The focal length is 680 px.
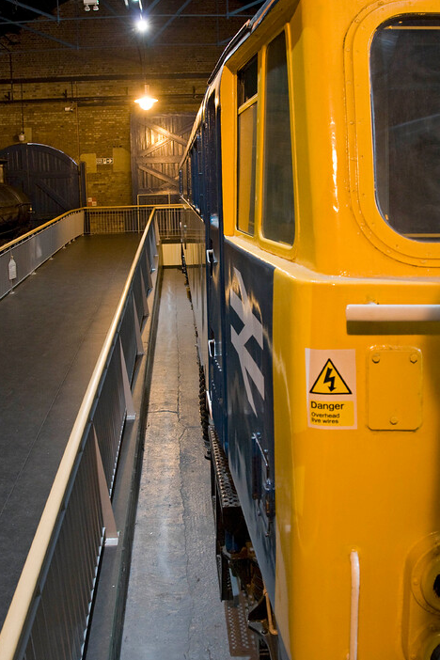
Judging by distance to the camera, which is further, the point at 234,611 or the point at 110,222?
the point at 110,222

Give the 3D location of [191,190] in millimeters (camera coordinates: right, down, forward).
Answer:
(-393, -1914, 9294)

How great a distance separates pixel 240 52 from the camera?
304cm

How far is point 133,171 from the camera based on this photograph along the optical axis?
2303cm

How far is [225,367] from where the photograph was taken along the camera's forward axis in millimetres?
3805

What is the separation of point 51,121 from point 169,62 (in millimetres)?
4584

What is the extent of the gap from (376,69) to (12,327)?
8919 millimetres

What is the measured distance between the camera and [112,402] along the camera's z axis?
546cm

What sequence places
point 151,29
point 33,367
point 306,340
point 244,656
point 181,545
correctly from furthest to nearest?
1. point 151,29
2. point 33,367
3. point 181,545
4. point 244,656
5. point 306,340

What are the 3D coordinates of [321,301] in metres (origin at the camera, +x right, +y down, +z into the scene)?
(0.27, -0.08, 1.82)

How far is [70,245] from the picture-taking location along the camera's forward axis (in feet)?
66.9

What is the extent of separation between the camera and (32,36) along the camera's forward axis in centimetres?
2314

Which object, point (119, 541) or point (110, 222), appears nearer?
point (119, 541)

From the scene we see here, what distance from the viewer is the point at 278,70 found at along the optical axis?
239cm

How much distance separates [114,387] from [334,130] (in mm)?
4047

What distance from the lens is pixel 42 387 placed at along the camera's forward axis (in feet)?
24.7

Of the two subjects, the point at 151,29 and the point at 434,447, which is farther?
the point at 151,29

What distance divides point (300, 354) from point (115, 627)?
103 inches

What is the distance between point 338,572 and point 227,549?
1.88 metres

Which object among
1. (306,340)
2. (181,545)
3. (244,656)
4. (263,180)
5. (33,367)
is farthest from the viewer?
(33,367)

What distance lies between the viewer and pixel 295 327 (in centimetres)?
190

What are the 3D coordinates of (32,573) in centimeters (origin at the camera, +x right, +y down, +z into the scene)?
(-67, 87, 245)

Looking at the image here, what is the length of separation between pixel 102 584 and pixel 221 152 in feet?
8.53
